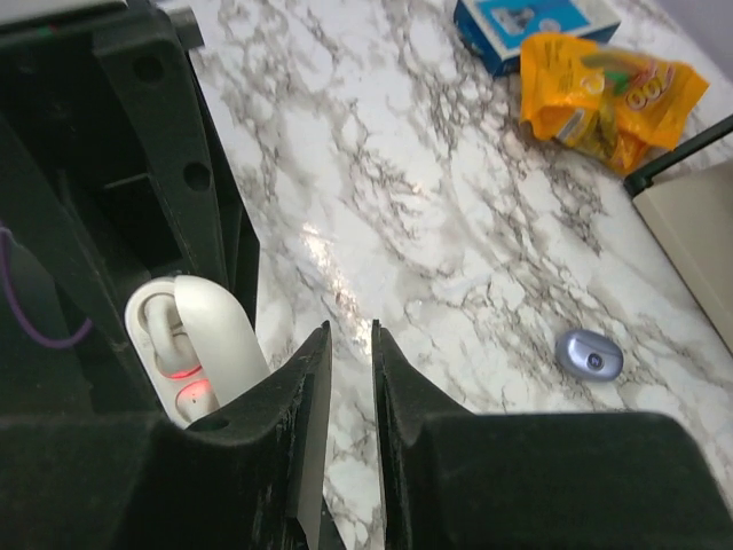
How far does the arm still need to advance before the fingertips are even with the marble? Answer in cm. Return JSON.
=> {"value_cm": 30.4}
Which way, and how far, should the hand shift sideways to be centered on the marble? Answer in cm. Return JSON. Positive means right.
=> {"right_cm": 4.9}
